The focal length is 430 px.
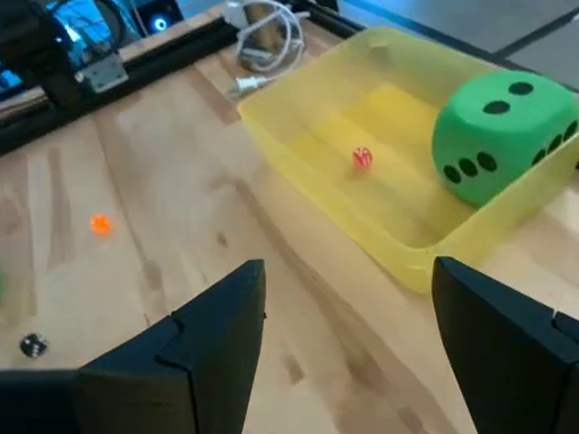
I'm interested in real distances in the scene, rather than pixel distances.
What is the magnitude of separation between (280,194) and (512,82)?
0.22 m

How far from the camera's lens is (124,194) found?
1.581 ft

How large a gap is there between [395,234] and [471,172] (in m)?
0.08

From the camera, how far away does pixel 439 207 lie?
350 millimetres

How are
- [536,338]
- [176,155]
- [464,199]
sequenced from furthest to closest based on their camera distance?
[176,155] → [464,199] → [536,338]

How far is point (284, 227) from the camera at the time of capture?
1.260 ft

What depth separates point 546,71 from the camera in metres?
1.77

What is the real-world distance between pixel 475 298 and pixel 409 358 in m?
0.21

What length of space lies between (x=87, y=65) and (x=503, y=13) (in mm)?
2267

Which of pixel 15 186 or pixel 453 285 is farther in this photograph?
pixel 15 186

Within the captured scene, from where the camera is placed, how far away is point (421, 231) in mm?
339

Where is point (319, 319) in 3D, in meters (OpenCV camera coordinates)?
(0.023, 0.075, 0.314)

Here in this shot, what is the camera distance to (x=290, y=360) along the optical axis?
29.9 centimetres

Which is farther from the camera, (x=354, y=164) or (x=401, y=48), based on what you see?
(x=401, y=48)

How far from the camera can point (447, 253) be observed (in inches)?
10.35

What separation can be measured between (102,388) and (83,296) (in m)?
0.40

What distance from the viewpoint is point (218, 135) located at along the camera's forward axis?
1.680 feet

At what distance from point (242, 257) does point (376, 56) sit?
26.5cm

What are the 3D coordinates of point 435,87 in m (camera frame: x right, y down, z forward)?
(0.149, -0.131, 0.425)

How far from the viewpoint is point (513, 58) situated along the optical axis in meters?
1.89

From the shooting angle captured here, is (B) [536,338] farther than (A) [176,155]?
No

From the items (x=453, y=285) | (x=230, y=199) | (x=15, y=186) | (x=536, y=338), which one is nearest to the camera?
(x=536, y=338)

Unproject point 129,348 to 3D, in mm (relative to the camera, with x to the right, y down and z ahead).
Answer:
(-24, 20, 66)
